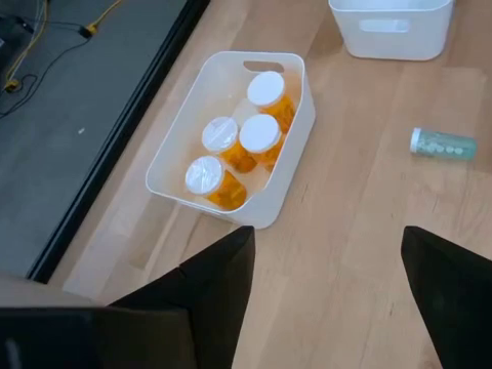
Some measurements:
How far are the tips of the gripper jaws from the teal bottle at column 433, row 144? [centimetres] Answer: 28.9 centimetres
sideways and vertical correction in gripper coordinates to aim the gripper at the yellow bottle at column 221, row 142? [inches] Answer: left by 3.7 inches, down by 1.0 inches
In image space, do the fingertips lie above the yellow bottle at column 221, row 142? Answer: no
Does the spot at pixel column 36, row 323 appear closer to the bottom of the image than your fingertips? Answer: yes
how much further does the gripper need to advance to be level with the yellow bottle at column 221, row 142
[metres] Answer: 0.272 metres
